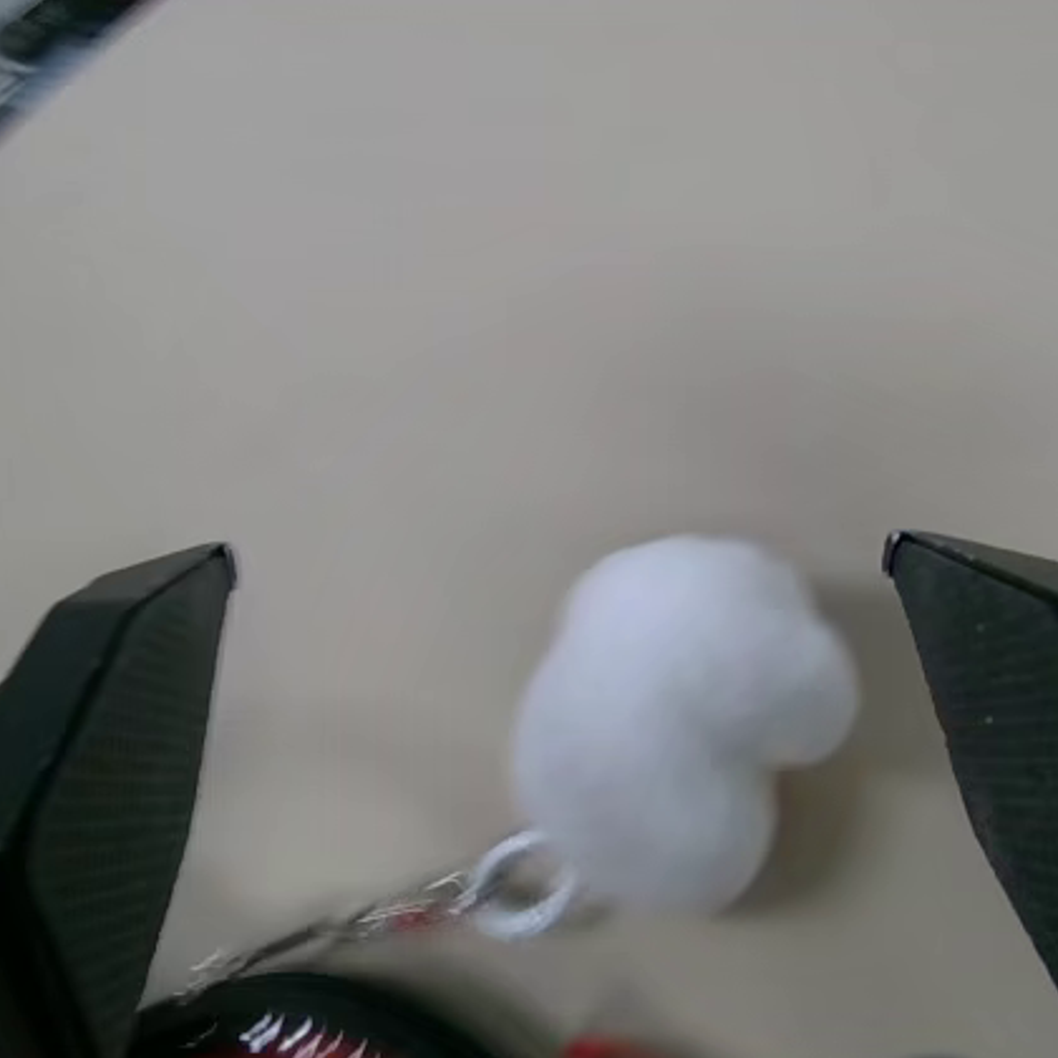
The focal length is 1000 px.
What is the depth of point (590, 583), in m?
0.18
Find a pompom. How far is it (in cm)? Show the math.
Pixel: (681, 716)
Opposite edges: (656, 909), (712, 538)
Size in the image = √((712 − 656)² + (909 − 538)²) = 375 px
Real size ≈ 6.2 cm
Depth = focal length × real size / size in the image = 1000 × 6.2 / 375 = 16.5 cm
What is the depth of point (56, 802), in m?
0.06
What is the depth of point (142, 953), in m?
0.07
